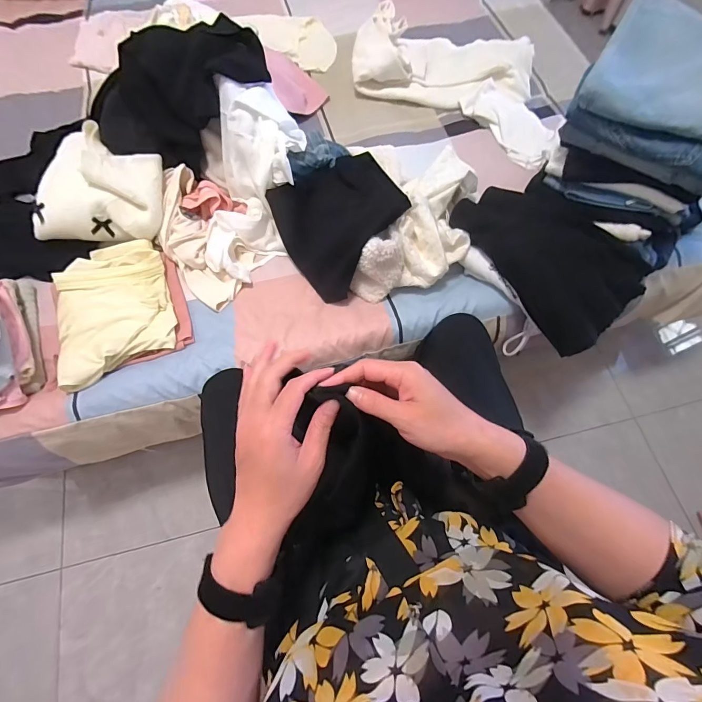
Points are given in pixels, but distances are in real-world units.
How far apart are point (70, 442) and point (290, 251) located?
56.9cm

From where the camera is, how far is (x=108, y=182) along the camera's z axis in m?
0.73

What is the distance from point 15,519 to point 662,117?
64.87 inches

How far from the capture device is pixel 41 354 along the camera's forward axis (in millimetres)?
736

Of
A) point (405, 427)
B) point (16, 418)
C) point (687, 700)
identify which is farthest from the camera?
point (16, 418)

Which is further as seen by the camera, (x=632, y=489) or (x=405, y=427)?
(x=632, y=489)

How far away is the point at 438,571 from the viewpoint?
320 mm

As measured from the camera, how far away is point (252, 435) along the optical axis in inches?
11.82

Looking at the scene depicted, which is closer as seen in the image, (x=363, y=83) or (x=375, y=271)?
(x=375, y=271)

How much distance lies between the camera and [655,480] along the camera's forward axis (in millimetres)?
1019

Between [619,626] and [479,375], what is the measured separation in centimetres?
41.3

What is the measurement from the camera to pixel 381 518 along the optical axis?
0.39m

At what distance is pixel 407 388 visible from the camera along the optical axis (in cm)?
31.2

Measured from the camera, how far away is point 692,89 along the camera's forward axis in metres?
0.59

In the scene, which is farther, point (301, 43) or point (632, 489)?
point (301, 43)

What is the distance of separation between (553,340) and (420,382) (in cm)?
49.5

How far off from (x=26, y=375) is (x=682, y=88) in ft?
4.00

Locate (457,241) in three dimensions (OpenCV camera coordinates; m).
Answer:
(0.217, -0.223, 0.749)

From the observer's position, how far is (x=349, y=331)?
2.365ft

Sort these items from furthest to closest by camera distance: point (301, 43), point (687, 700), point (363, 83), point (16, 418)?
point (301, 43) → point (363, 83) → point (16, 418) → point (687, 700)

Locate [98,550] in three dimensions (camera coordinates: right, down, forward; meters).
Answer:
(-0.653, 0.516, 0.952)

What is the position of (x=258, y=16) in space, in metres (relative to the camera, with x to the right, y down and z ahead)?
(-0.292, -1.058, 1.162)

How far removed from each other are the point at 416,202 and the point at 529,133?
48.6cm
